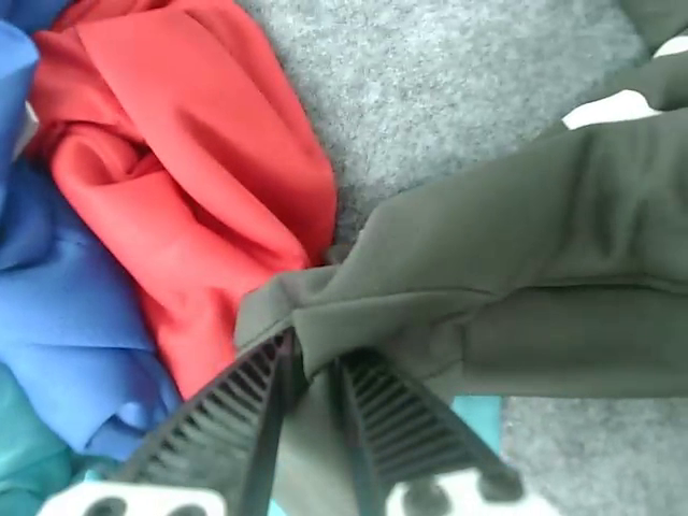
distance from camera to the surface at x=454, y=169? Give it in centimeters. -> 16.8 centimeters
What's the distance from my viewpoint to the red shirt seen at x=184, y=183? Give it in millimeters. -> 123 millimeters
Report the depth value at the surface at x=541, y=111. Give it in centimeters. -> 16.2 centimeters
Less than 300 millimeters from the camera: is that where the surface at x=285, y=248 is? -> yes
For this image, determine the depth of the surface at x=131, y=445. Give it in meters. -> 0.132 meters
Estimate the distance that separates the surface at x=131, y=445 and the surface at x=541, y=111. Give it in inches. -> 6.4 inches
